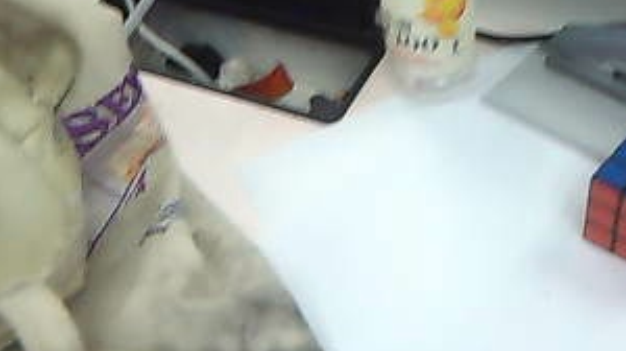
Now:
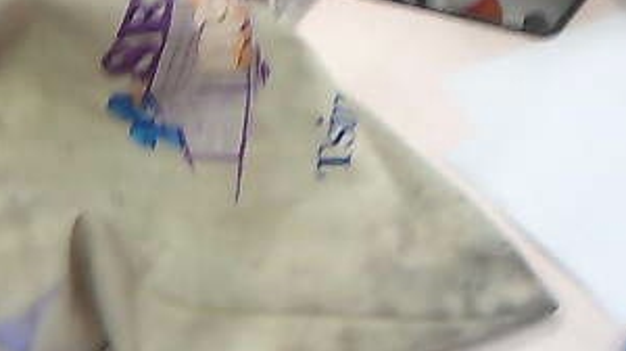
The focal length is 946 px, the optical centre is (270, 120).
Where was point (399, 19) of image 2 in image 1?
[193, 100]
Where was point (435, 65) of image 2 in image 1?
[226, 157]
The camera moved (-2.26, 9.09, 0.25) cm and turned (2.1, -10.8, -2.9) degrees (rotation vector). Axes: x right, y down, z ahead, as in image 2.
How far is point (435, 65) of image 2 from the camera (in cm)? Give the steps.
Match in image 1: (226, 157)
Lens distortion: small
Corrected for the turn = (226, 157) rotated by (-2.1, 10.8, 2.9) degrees = (403, 195)
Parallax in y = 195 − 65 = 130 px
Pixels from centre = 195 − 120 = 75 px
Depth = (focal length × move down − pixels from centre × move ahead) ÷ parallax = (946 × 9.09 − 75 × 0.25) ÷ 130 = (8599.14 − 18.75) ÷ 130 = 8580.39 ÷ 130 = 66.0 cm
